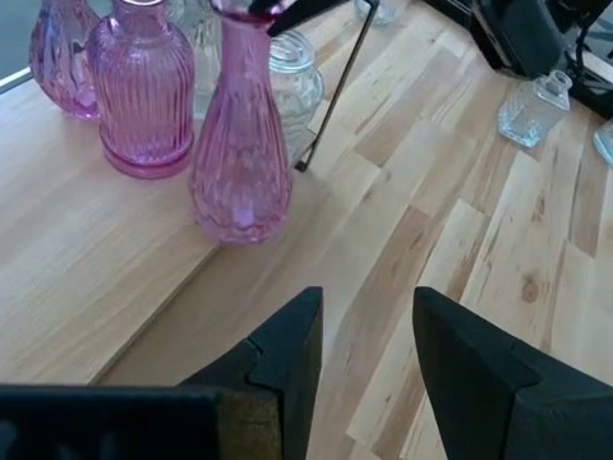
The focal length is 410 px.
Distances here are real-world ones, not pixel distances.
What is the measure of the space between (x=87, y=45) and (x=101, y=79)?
0.80 inches

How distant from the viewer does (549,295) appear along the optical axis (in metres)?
0.41

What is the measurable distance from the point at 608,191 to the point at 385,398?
1.478 feet

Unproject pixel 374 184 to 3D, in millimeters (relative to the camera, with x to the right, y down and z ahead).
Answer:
(72, -47, 431)

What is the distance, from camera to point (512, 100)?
1.724ft

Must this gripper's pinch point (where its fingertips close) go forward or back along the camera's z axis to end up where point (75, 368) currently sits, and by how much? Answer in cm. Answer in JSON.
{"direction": "forward", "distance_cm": 13.4}

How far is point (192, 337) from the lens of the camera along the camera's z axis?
1.011 feet

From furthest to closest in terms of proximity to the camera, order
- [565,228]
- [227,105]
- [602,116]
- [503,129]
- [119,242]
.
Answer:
1. [602,116]
2. [503,129]
3. [565,228]
4. [119,242]
5. [227,105]

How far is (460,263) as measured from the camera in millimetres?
405

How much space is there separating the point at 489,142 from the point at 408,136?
0.12 m

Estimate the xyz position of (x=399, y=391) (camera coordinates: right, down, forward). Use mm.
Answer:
(74, 129, 324)

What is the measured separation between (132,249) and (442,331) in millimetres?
250

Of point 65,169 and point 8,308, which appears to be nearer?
point 8,308

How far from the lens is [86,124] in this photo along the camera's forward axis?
1.069 ft

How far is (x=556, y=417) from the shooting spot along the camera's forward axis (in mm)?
48

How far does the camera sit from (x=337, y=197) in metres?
0.41

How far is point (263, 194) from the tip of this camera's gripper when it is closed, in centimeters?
18.1

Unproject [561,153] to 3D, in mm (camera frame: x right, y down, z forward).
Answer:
(353, -106, 548)

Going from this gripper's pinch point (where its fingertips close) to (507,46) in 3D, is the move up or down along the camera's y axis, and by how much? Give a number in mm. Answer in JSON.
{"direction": "up", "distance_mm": 96}

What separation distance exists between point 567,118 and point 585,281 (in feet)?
0.96

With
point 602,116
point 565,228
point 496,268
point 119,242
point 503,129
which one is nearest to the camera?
point 119,242

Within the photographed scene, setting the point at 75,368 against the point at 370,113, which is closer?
the point at 75,368

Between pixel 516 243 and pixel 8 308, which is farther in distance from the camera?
pixel 516 243

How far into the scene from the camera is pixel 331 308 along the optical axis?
1.139 feet

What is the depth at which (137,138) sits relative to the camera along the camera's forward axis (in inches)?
11.19

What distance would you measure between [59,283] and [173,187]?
0.325 ft

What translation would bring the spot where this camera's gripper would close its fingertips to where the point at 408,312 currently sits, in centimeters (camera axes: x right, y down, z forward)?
(7.3, 5.3, 25.5)
